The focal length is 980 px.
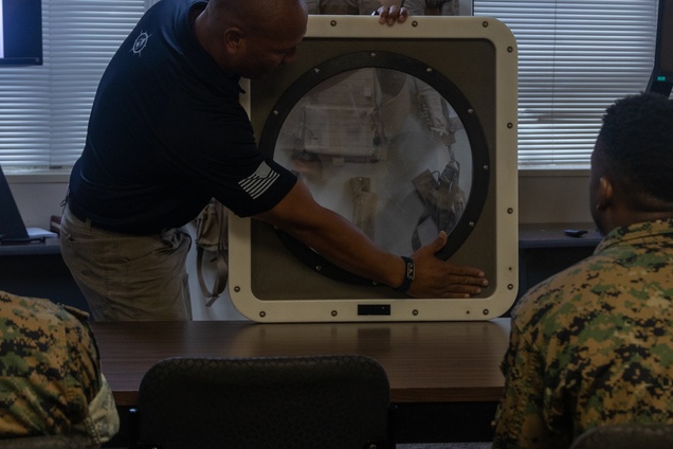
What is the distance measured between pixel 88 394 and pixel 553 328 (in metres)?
0.62

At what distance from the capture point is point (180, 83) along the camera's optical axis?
202 cm

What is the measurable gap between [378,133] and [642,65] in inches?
119

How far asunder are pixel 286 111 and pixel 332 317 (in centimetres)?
43

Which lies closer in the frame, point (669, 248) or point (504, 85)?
point (669, 248)

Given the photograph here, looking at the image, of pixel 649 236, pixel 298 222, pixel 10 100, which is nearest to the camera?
pixel 649 236

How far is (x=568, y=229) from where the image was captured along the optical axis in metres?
4.13

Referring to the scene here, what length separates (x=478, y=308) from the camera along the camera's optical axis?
6.71 feet

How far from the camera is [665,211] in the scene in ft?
4.70

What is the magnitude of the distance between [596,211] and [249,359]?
22.5 inches

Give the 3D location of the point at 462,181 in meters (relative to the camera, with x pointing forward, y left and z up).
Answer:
(2.08, -0.26, 0.09)

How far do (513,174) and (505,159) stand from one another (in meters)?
0.04

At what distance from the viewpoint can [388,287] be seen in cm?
201

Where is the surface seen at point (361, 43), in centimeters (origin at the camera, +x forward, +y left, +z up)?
(202, -5, 37)

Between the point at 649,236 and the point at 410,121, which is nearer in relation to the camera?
the point at 649,236

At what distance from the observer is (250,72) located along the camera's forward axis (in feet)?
6.51

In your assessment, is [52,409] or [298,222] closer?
[52,409]

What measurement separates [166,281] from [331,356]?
1.04 metres

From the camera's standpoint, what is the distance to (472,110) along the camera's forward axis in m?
2.05

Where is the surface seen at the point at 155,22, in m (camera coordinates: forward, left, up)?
(2.19, 0.41, 0.46)

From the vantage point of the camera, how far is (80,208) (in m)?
2.28

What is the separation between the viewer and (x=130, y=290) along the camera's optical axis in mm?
2300

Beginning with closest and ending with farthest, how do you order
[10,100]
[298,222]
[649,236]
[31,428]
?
[31,428] < [649,236] < [298,222] < [10,100]
